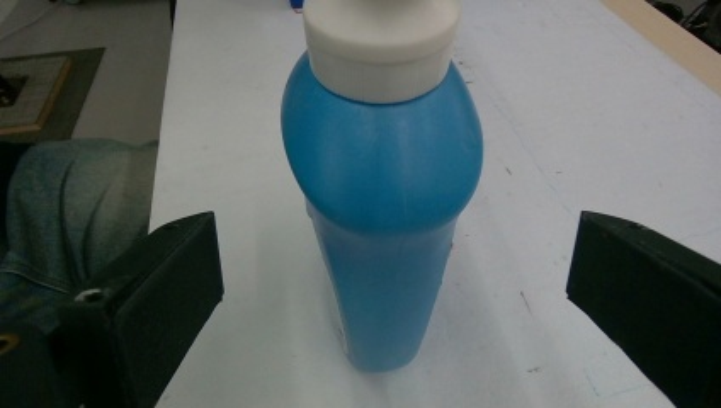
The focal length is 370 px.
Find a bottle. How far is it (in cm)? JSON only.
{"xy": [383, 141], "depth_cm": 7.8}
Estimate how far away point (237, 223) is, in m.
0.270
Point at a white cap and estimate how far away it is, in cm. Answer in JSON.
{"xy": [380, 39], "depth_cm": 6.6}
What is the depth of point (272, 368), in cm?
21.2
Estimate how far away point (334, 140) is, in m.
0.080
